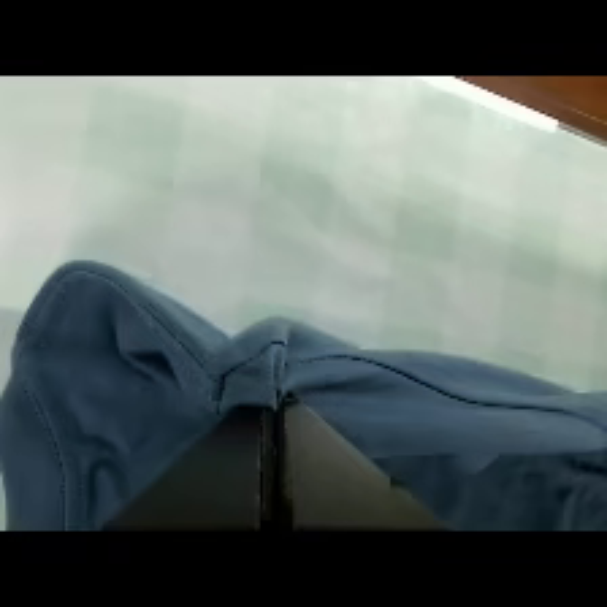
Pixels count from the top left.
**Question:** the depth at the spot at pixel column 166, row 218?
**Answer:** 27.9 centimetres.

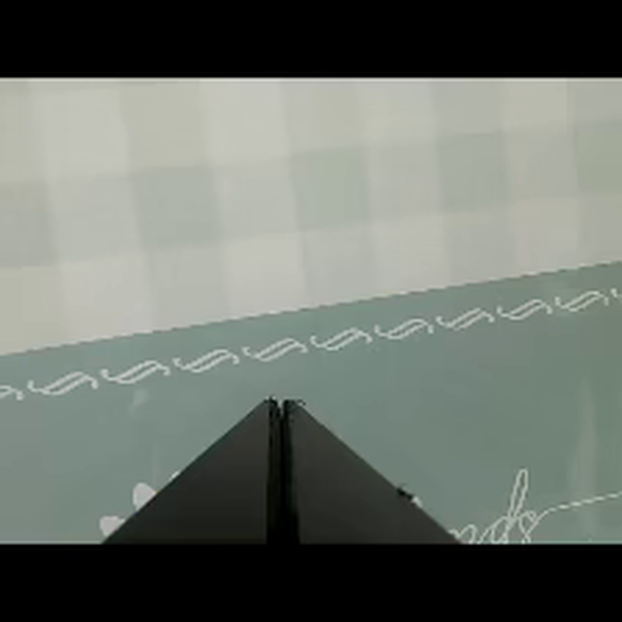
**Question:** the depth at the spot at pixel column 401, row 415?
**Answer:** 35.6 centimetres.

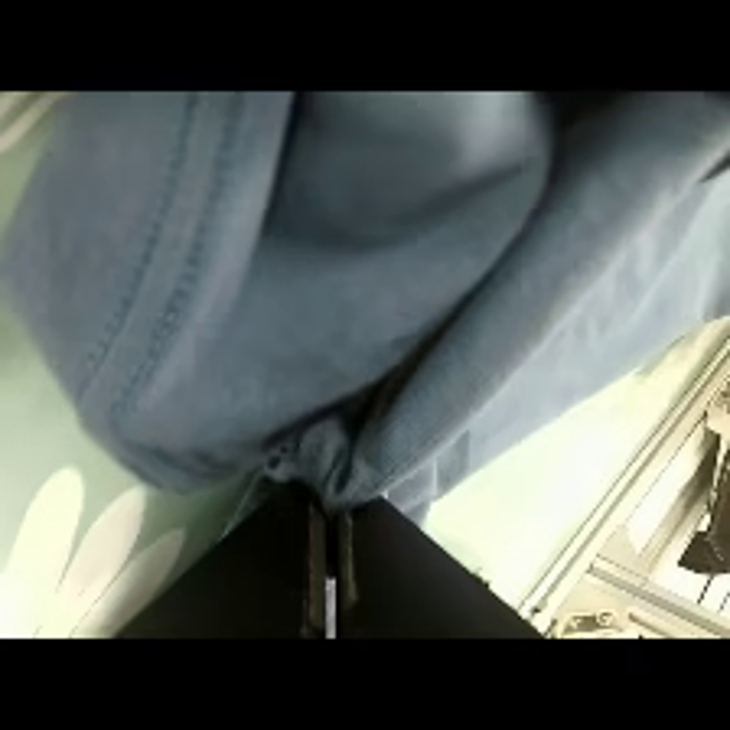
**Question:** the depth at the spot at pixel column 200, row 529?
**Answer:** 20.4 centimetres.

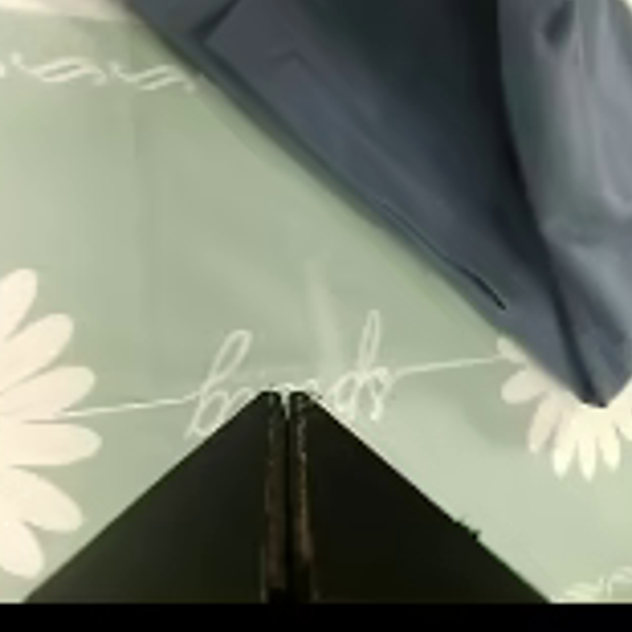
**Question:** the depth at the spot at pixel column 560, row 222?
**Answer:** 45.6 centimetres.

